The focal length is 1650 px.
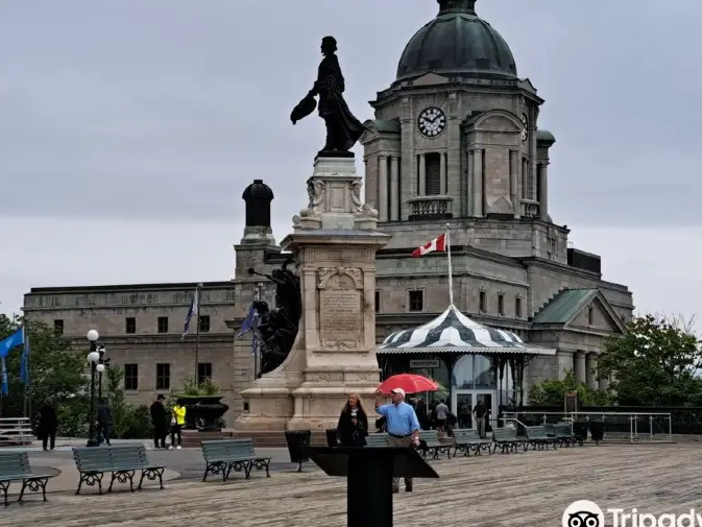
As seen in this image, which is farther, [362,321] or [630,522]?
[362,321]

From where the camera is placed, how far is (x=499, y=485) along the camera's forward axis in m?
29.2

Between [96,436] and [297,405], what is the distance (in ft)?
33.9

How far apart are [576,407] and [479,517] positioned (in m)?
41.6

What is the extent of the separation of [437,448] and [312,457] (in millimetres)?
21117

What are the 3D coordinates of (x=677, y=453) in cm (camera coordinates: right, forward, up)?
(873, 4431, -508)

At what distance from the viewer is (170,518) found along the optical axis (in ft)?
74.3

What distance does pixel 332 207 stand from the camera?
44802mm

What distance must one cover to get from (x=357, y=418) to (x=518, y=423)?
27.7 meters

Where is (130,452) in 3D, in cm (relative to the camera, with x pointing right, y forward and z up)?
(-388, 2904, -332)

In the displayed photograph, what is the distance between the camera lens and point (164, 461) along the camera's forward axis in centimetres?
3887

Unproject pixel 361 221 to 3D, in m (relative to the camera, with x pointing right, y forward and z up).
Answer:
(0.28, 44.66, 1.13)

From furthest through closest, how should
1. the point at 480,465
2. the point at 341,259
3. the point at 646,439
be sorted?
1. the point at 646,439
2. the point at 341,259
3. the point at 480,465

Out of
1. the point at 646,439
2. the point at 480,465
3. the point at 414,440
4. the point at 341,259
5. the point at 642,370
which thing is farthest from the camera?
the point at 642,370

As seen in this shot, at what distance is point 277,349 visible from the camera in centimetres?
4527

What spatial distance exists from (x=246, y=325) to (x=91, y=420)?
725 centimetres

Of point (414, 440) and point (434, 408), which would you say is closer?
point (414, 440)

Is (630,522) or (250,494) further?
(250,494)

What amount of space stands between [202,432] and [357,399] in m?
22.9

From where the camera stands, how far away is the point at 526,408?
64.4 meters

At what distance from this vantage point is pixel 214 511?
23.7m

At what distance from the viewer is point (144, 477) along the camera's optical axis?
31.5 meters

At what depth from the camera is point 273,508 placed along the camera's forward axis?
79.1 ft
